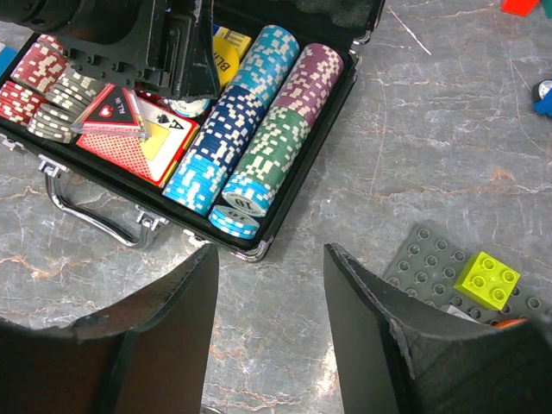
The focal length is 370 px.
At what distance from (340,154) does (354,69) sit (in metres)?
0.07

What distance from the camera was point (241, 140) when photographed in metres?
0.31

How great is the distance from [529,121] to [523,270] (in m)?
0.14

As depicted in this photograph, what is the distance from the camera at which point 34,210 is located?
34.4 centimetres

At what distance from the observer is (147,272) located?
32.2cm

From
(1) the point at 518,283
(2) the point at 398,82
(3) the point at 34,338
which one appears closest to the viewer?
(3) the point at 34,338

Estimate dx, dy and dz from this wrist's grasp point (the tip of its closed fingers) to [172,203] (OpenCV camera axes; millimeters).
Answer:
(-79, -21, 144)

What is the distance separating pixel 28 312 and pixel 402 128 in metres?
0.37

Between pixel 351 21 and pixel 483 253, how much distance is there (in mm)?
217

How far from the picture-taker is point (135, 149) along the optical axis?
321 mm

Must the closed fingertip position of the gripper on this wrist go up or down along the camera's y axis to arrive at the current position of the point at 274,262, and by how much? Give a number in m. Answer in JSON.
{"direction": "down", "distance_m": 0.030}

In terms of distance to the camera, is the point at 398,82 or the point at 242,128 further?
the point at 398,82

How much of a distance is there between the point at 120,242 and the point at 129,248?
0.035ft

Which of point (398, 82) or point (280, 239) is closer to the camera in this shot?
point (280, 239)

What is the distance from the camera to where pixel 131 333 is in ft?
0.20

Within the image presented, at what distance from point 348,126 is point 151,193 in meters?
0.18

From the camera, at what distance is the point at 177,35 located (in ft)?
0.74

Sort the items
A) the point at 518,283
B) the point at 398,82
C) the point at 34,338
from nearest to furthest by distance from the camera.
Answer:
the point at 34,338 < the point at 518,283 < the point at 398,82

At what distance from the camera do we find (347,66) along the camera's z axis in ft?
1.07

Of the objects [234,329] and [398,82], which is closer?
[234,329]

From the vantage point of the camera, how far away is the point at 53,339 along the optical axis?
0.137ft

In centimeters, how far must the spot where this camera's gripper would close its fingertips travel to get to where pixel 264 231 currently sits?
14.4

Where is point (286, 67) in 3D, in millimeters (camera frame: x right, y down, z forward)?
(9, -123, 328)

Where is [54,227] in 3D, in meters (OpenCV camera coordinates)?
(-0.203, 0.018, 0.338)

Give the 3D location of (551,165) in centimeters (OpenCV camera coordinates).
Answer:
(24.3, -3.7, 32.6)

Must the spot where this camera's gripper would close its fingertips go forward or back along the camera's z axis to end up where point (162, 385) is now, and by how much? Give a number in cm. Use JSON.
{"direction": "back", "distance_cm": 7.5}

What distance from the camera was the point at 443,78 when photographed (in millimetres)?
355
